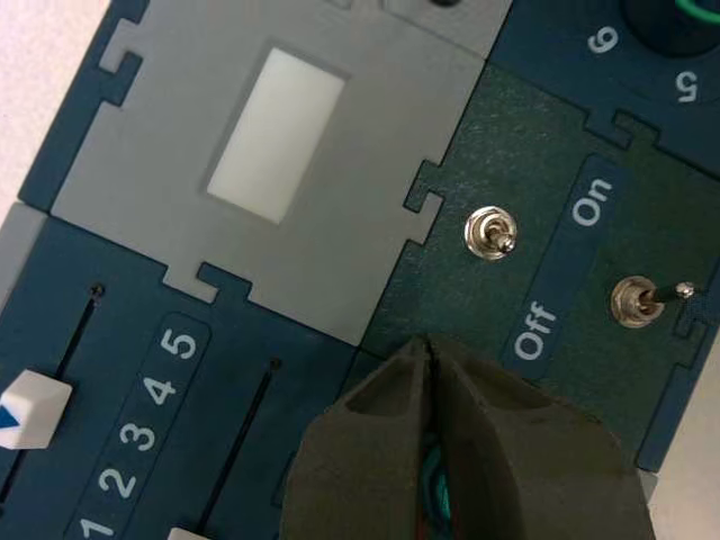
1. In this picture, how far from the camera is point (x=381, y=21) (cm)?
15.1
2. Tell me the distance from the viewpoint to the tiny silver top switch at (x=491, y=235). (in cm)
15.2
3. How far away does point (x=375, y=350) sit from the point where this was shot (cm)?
15.1
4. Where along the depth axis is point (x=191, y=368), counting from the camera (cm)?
14.9
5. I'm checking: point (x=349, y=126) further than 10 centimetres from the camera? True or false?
true
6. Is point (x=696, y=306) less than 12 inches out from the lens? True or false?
true
